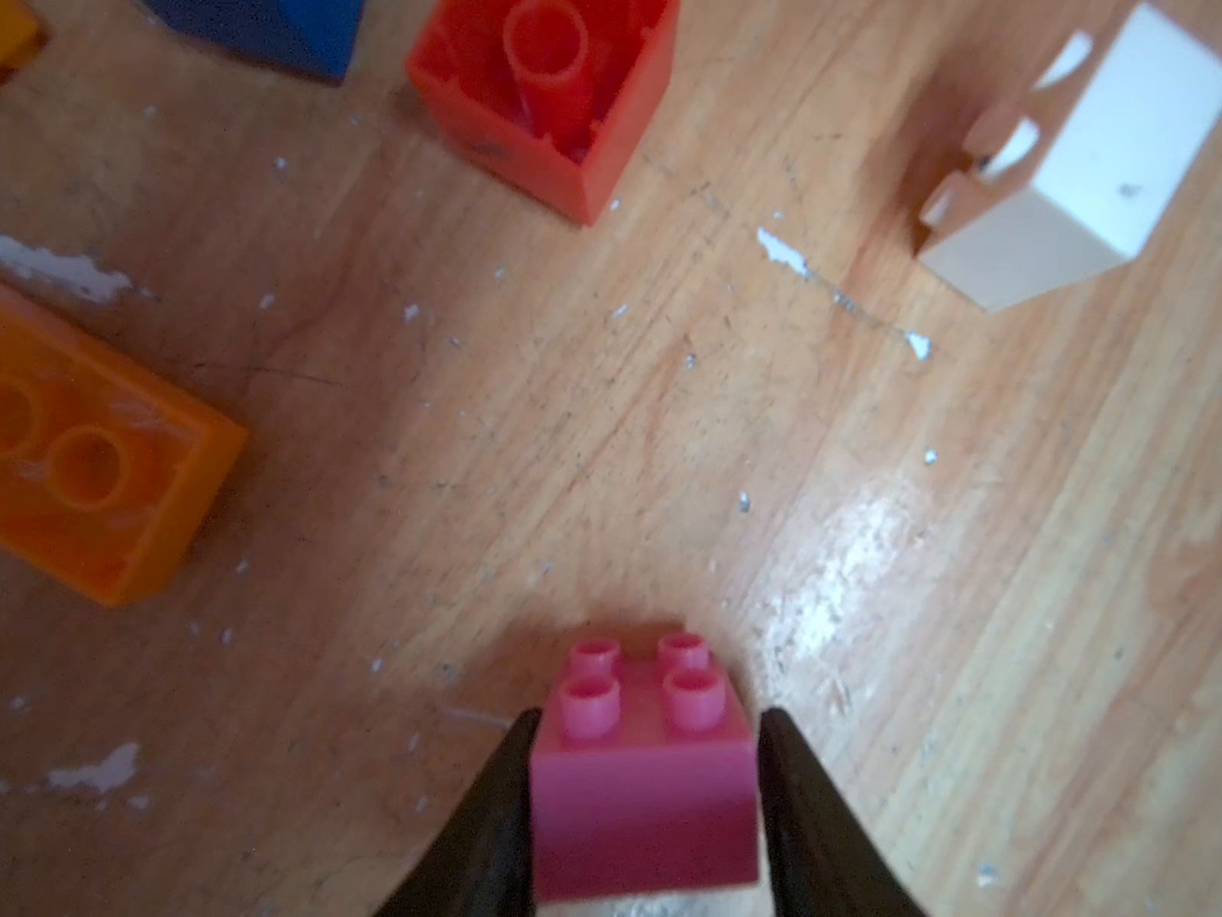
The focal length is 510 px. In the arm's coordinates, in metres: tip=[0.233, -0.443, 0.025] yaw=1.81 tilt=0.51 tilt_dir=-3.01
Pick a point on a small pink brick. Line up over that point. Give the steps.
Small pink brick: pixel (643, 801)
Going straight down, the gripper lands at: (650, 734)
Error right in the image ≈ -0.002 m
Error up in the image ≈ 0.003 m
Image right, in the arm's axes = (cos(yaw), sin(yaw)) = (cos(1.81), sin(1.81)) = (-0.237, 0.972)
Image up, in the arm's axes = (-sin(yaw), cos(yaw)) = (-0.972, -0.237)
Move = error right × image right + error up × image up = -0.002 × (-0.237, 0.972) + 0.003 × (-0.972, -0.237) = (-0.002, -0.003) m
Goal = tip + move = (0.233, -0.443) + (-0.002, -0.003) = (0.231, -0.446) m
Length of the move = √((-0.002)² + (-0.003)²) = 0.004 m
Lined up before the move (within 0.02 m)? 0.004 < 0.02, so yes
